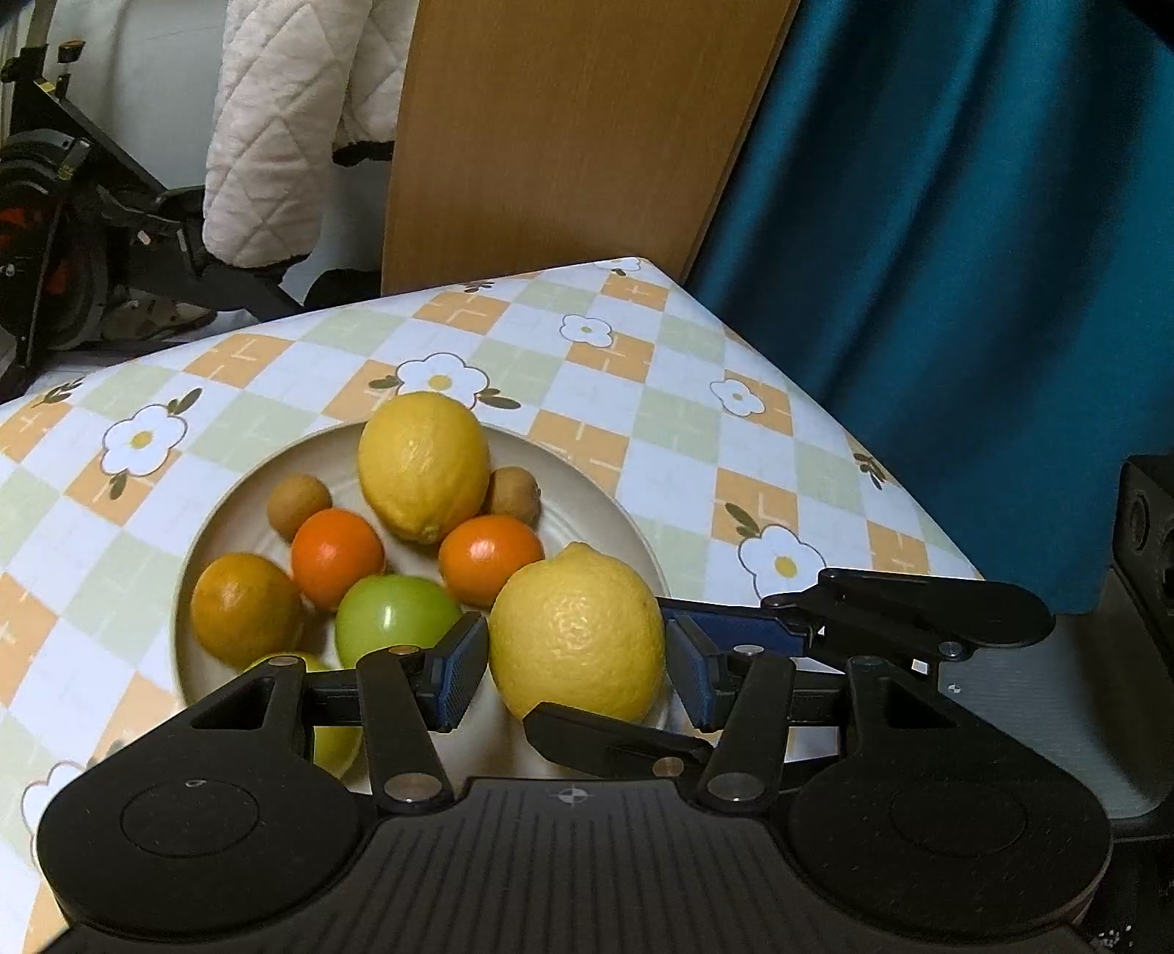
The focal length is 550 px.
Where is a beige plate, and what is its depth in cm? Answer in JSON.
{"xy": [491, 743], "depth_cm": 18.6}
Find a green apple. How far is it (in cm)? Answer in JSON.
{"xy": [381, 610], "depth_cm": 16.2}
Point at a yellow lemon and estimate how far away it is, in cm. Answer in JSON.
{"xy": [422, 448], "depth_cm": 20.3}
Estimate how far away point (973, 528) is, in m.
0.38
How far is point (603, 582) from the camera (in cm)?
15.6
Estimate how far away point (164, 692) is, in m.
0.16
